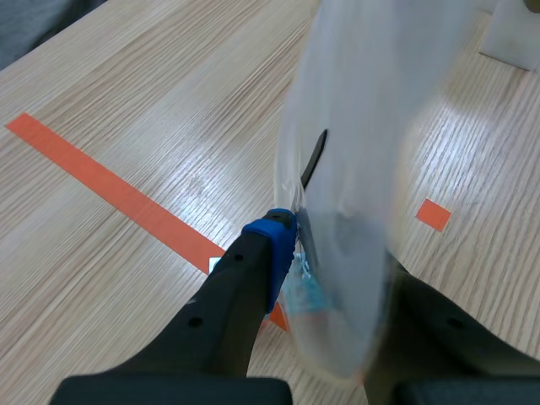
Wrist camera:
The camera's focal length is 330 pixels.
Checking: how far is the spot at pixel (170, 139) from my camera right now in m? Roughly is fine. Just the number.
0.28
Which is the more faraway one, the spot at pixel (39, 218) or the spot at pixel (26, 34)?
spot at pixel (26, 34)
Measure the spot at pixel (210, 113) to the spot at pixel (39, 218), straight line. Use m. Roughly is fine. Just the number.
0.16
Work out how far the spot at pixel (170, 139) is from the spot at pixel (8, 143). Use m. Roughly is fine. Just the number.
0.14
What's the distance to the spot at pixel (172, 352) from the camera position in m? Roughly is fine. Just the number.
0.06
